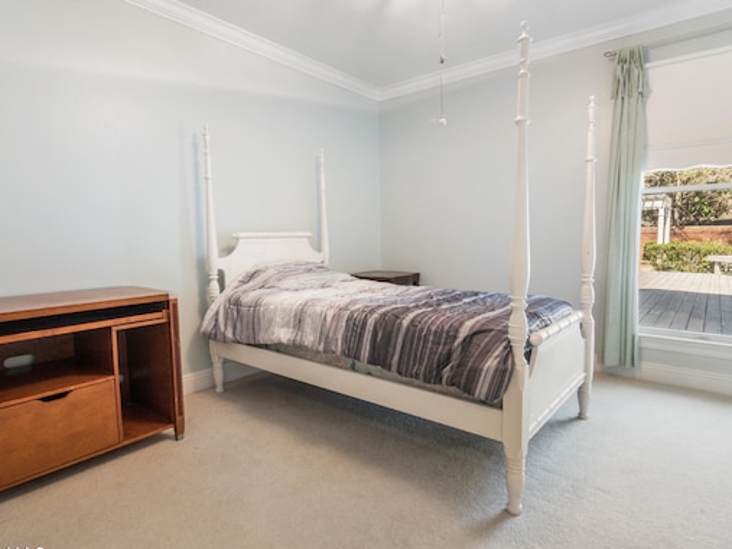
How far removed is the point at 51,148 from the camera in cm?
233

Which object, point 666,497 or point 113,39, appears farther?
point 113,39

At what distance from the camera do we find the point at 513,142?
354 centimetres

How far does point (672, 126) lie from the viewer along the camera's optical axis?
284cm

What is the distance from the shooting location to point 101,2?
8.20 feet

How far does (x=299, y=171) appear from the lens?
3.67 metres

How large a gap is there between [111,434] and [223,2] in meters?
2.70

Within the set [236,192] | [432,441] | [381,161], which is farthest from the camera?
[381,161]

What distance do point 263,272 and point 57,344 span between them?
4.10 ft

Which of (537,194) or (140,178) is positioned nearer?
(140,178)

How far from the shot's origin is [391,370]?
6.36 feet

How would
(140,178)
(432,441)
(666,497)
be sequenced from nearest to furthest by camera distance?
(666,497), (432,441), (140,178)

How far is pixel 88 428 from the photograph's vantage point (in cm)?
198

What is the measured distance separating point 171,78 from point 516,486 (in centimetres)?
314

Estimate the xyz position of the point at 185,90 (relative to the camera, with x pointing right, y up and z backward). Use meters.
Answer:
(-1.25, 1.28, -2.90)

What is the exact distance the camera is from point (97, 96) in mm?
2497

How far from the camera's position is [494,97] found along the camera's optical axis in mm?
3594

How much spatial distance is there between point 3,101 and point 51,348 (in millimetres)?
1309

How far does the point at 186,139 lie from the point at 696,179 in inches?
145

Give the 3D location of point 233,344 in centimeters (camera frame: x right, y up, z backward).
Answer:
(-91, -48, -288)

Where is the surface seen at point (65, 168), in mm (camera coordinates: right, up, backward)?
(-1693, 600, -2384)

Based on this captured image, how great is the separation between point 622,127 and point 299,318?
269 cm

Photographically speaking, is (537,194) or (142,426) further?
(537,194)
